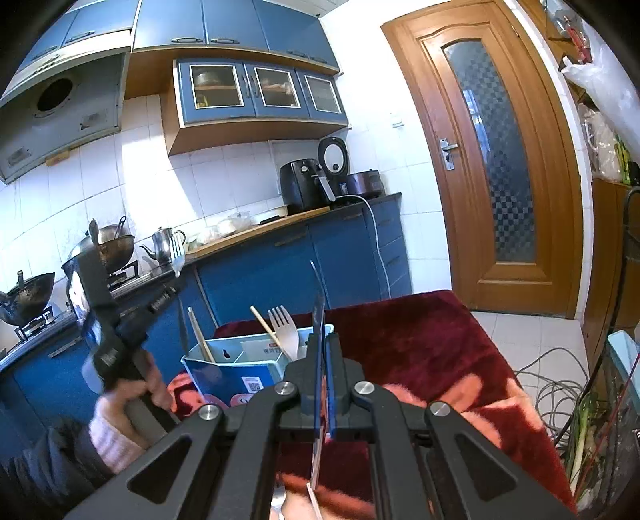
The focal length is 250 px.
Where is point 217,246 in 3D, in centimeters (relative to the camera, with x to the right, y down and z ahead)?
(-30.9, -9.4, 68.3)

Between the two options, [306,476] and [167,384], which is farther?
[167,384]

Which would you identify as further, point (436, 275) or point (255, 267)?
point (436, 275)

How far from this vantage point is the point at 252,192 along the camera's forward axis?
1.305 meters

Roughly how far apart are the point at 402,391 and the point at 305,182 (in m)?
1.100

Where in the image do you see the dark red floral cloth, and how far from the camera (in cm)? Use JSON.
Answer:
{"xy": [420, 340], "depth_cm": 35.8}

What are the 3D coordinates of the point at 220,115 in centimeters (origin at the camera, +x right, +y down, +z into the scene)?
(-43.3, -70.4, 82.6)

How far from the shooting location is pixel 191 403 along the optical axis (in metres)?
0.344

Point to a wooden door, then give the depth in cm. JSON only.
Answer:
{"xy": [500, 160], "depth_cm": 90.1}

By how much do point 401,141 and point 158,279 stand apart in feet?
4.640

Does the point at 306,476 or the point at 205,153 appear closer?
the point at 306,476

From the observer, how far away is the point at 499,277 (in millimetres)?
1134

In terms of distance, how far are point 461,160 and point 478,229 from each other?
15.24 inches

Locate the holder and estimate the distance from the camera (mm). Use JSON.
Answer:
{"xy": [224, 376], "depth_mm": 228}

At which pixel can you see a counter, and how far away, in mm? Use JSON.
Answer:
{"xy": [280, 228], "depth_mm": 855}

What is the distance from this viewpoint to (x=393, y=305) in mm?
498

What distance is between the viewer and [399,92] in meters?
1.095

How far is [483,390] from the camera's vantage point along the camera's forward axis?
0.231m

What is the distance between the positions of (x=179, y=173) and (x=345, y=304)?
41.45 inches

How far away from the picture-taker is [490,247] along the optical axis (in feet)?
3.674

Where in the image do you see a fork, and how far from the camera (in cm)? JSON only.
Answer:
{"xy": [285, 326], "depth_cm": 27.7}

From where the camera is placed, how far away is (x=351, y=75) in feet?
3.985
